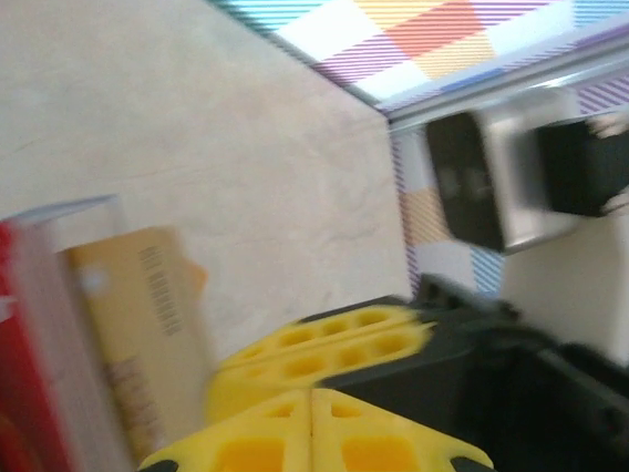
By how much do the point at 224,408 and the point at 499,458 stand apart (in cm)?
7.4

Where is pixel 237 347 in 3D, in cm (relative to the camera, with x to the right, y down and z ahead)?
(-5.6, 8.1, 31.4)

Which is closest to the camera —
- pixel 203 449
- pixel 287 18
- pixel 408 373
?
pixel 203 449

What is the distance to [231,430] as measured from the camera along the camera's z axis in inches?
2.76

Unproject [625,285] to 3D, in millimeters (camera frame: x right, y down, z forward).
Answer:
(79, 13, 111)

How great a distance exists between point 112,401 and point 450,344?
0.313 feet

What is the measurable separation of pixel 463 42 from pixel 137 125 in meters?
0.416

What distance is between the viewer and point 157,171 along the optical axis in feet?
0.918

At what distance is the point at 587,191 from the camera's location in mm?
103

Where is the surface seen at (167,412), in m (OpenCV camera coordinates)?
(-0.042, 0.051, 0.123)

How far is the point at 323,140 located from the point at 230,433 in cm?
44.0

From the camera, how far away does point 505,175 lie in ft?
0.367

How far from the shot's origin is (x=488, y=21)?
1.591 ft

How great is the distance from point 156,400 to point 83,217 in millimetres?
145

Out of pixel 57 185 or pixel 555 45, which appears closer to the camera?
pixel 57 185

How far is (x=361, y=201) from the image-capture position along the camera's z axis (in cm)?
54.4

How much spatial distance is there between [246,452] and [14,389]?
3.19 inches

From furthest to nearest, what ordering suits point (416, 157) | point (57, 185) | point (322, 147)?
point (416, 157)
point (322, 147)
point (57, 185)

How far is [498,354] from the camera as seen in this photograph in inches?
4.31

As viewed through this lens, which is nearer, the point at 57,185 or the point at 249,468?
the point at 249,468

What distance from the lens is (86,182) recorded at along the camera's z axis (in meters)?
0.236

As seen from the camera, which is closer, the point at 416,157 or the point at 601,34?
the point at 601,34

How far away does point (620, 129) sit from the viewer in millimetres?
102
